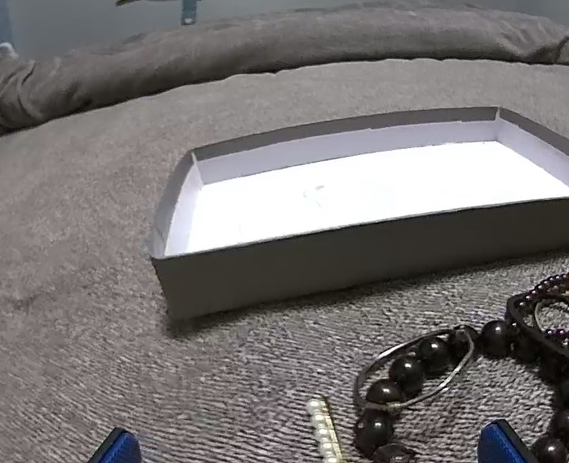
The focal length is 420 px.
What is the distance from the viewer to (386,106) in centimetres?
51.4

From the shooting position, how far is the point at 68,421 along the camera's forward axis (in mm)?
150

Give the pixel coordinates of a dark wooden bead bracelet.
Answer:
(472,407)

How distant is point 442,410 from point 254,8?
7.784 feet

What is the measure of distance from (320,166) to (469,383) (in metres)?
0.244

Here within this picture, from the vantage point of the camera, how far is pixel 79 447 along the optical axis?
0.138 meters

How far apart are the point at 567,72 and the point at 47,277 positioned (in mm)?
1030

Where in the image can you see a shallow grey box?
(398, 258)

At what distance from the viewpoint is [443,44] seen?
0.808 meters

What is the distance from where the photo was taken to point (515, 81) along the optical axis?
63.4cm

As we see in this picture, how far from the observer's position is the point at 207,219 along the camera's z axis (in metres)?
0.302

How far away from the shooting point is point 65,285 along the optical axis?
0.258 metres

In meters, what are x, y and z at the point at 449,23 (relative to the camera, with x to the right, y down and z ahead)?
(0.355, -0.490, 0.818)

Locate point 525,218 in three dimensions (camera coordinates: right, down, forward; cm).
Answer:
(12.3, -1.1, 19.1)

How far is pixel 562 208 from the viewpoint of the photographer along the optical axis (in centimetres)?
19.0

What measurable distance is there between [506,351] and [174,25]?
2371 millimetres

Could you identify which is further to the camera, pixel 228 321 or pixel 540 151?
pixel 540 151

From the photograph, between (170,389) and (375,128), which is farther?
(375,128)

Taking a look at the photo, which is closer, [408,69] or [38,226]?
[38,226]
